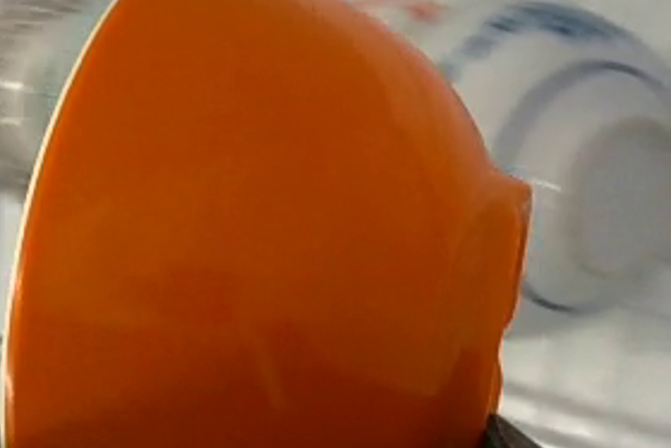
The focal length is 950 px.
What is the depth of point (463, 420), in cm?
12.8
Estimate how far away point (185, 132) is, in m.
0.116
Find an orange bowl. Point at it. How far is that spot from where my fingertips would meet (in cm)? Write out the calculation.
Where the fingertips would meet: pixel (258, 431), depth ~ 14.9 cm
Orange bowl: pixel (269, 245), depth ~ 11.5 cm
Ahead = object depth - fingertip depth = 11.5 - 14.9 = -3.4 cm
Right of the fingertips ~ 0.3 cm
Down from the fingertips ~ -2.7 cm
Straight-line distance = sqrt(ahead**2 + right**2 + down**2) = sqrt((-3.4)**2 + 0.3**2 + (-2.7)**2) = 4.4 cm
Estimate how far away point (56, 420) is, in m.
0.113
